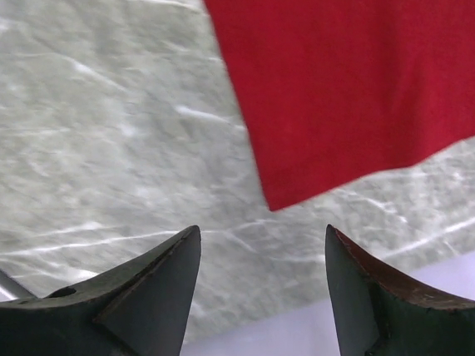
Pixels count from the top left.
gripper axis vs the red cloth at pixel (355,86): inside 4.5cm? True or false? false
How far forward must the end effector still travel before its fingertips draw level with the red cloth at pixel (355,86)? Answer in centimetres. 6.2cm in the pointing direction.
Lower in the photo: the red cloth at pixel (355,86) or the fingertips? In the photo, the fingertips appear lower than the red cloth at pixel (355,86).
